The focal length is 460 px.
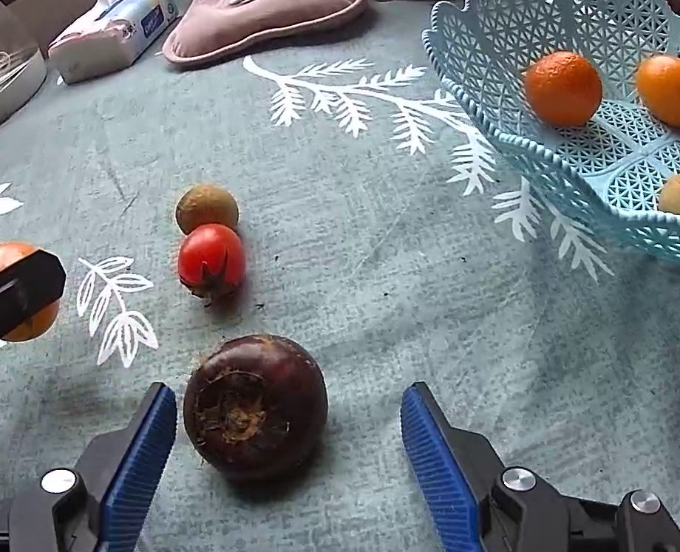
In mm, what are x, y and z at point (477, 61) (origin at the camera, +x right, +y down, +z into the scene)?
(70, -104, 199)

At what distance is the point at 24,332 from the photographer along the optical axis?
130 millimetres

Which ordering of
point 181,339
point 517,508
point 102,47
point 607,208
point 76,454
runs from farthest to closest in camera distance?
point 102,47
point 181,339
point 76,454
point 607,208
point 517,508

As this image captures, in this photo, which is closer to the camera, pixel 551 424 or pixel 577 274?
pixel 551 424

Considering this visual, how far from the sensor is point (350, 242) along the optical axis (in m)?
0.179

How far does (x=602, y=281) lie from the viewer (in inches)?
5.78

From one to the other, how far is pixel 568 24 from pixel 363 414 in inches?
9.61

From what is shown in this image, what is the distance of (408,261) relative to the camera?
0.551ft

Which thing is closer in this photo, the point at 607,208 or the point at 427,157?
the point at 607,208

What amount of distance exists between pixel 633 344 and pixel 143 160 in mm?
262

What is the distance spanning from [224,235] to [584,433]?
0.460ft

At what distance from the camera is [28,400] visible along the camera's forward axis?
154 mm

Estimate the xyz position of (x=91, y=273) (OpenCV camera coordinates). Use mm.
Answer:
(-118, -1, 193)

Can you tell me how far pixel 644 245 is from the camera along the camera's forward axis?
11.9cm

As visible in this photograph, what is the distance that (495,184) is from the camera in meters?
0.186

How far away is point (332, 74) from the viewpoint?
26.3 cm

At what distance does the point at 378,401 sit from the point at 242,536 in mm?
58

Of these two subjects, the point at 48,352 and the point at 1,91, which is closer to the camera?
the point at 48,352

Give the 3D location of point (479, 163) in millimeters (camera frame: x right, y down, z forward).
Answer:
(64, -50, 195)

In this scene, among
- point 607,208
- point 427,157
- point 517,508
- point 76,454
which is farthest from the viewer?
point 427,157

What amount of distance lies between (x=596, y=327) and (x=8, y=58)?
559 mm

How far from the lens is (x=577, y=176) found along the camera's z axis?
10.6cm

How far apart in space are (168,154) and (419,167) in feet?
0.474
